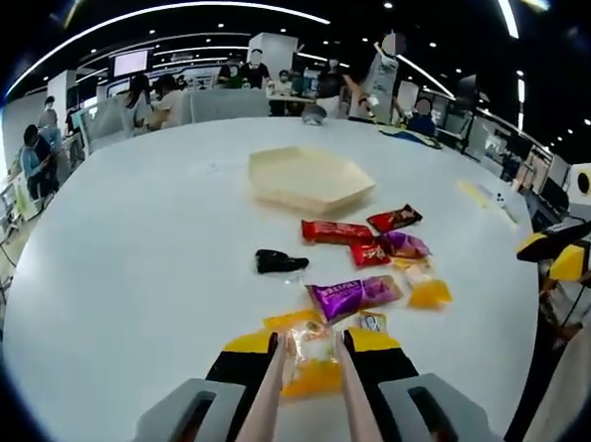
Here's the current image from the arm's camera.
* **lens-to-point at (422,159) distance (inches):** 26.8
* **true distance the point at (128,260) to the point at (145,179) (inches):** 9.0
* **range to the point at (239,348) (inches):** 3.2
* **measured depth of the point at (128,260) (inches):** 7.1
* **distance from camera to the point at (294,64) (inches):** 118.9
* **the point at (285,268) distance from lens (inches):** 7.8
* **the point at (145,179) distance to camera (inches):** 13.3
